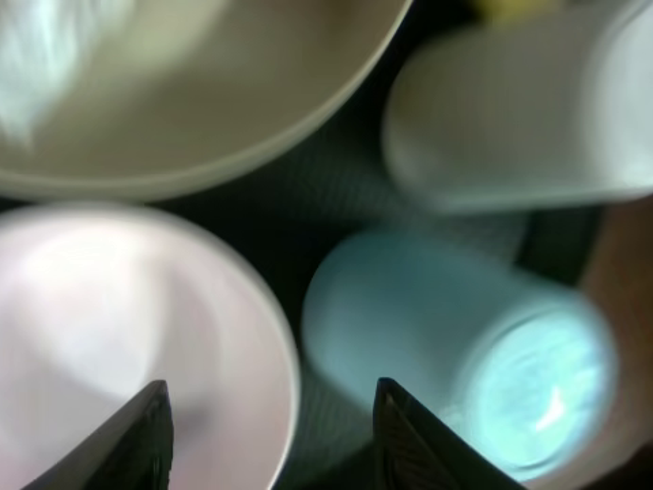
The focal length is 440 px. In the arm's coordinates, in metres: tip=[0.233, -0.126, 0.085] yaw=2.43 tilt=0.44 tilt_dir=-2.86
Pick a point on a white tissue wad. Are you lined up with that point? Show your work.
White tissue wad: at (10, 100)
Where the gripper would land: (224, 318)
Gap right in the image ≈ -0.062 m
Gap up in the image ≈ 0.071 m
Image right, in the arm's axes = (cos(yaw), sin(yaw)) = (cos(2.43), sin(2.43)) = (-0.757, 0.653)
Image up, in the arm's axes = (-sin(yaw), cos(yaw)) = (-0.653, -0.757)
Move = gap right · image right + gap up · image up = -0.062 · (-0.757, 0.653) + 0.071 · (-0.653, -0.757) = (0.001, -0.094) m
New position = tip + move = (0.233, -0.126) + (0.001, -0.094) = (0.234, -0.220) m
Length of the move = √(0.001² + (-0.094)²) = 0.094 m
Lined up (within 0.02 m)? 0.094 ≥ 0.02, so no
